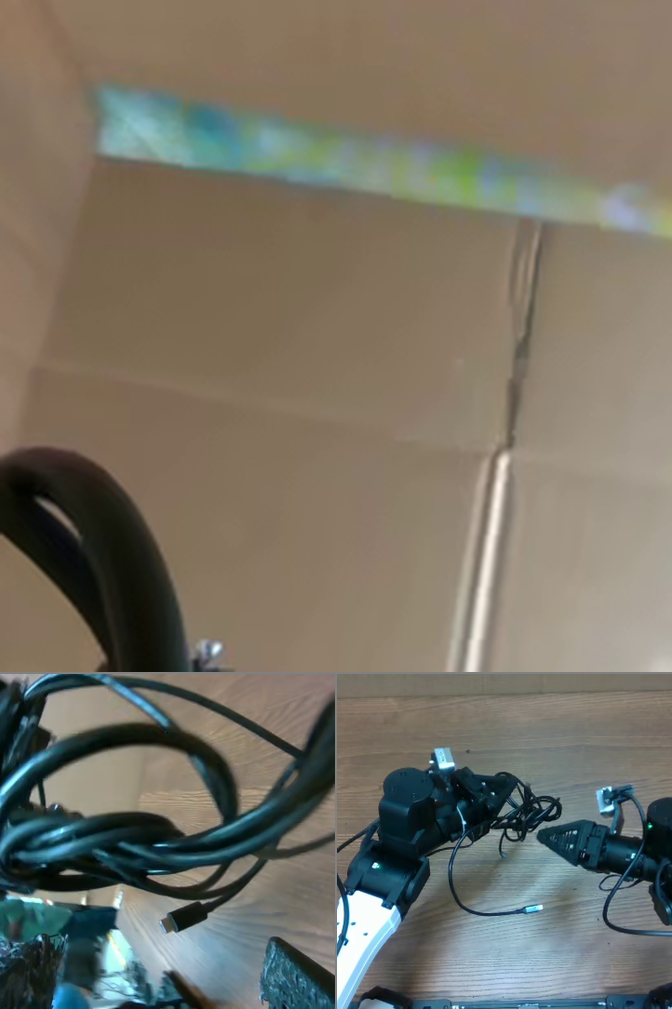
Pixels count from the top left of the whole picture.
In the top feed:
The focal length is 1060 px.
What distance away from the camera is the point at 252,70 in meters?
0.865

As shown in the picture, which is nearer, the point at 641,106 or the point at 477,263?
the point at 641,106

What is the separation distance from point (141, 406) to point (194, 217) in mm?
186

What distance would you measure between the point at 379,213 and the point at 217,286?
0.535 ft

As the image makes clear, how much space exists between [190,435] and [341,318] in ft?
0.557

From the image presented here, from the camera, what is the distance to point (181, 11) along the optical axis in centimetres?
79.5

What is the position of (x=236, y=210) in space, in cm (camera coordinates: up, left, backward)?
(11.7, 9.6, -99.0)

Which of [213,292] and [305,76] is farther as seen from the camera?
[213,292]

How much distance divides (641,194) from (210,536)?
469mm

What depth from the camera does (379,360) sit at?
0.946 meters

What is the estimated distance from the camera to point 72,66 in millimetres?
894

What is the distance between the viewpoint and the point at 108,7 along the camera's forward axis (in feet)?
2.665

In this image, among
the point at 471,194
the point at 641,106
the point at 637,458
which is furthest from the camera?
the point at 471,194

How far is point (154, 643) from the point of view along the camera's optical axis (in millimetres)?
80

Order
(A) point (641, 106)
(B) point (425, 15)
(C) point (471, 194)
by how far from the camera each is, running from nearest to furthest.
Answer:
(B) point (425, 15)
(A) point (641, 106)
(C) point (471, 194)

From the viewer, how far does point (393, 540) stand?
0.905 meters

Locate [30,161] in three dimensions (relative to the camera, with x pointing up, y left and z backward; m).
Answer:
(0.142, 0.249, -0.841)

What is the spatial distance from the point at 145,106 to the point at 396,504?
0.443m

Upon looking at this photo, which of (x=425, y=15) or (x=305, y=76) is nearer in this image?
(x=425, y=15)

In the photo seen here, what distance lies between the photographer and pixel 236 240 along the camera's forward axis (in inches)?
38.60

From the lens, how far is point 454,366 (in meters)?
0.945

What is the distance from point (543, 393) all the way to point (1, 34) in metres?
0.529

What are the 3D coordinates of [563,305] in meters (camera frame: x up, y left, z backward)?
(0.027, -0.192, -0.957)
